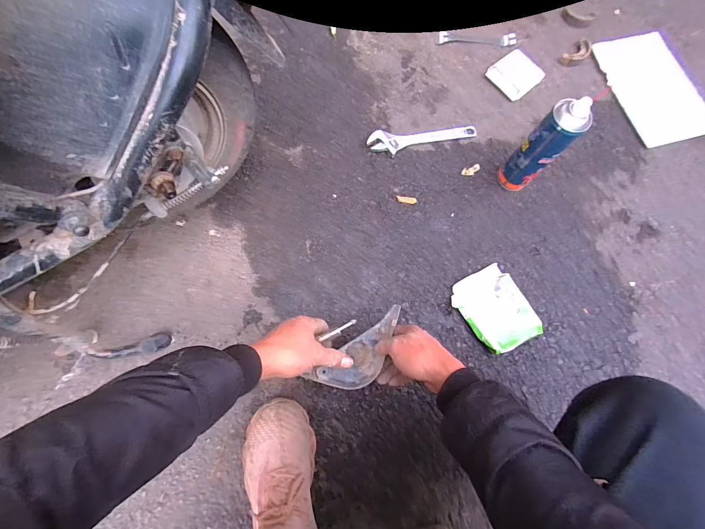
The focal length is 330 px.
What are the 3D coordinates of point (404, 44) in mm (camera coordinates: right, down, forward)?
(125, -533, 792)

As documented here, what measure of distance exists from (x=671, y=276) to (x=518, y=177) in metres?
0.381

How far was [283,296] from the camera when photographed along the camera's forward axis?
62.9 centimetres

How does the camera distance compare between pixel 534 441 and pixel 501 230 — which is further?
pixel 501 230

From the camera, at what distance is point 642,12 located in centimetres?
84.3

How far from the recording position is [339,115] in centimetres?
73.7

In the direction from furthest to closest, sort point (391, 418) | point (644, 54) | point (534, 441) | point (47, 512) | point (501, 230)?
point (644, 54)
point (501, 230)
point (391, 418)
point (534, 441)
point (47, 512)

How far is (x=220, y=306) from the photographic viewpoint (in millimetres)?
622

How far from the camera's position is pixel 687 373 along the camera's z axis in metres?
0.625

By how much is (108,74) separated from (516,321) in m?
0.673

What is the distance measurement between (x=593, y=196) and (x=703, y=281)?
268 millimetres

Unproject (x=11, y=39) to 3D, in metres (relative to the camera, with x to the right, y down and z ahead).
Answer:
(-0.254, -0.167, 0.244)

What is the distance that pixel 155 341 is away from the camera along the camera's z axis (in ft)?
1.906

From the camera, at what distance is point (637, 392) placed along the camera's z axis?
0.332 metres

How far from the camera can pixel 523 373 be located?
612 millimetres

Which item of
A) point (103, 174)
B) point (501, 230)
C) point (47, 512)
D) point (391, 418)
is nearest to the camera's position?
point (47, 512)

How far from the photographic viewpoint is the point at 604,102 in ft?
2.484

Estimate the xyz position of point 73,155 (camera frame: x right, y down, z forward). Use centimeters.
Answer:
(-27.4, -10.7, 32.1)

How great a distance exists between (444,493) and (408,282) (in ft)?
1.204

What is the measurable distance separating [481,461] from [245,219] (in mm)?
565

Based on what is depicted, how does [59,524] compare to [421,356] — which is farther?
[421,356]

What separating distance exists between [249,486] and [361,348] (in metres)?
0.277

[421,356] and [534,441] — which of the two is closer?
[534,441]
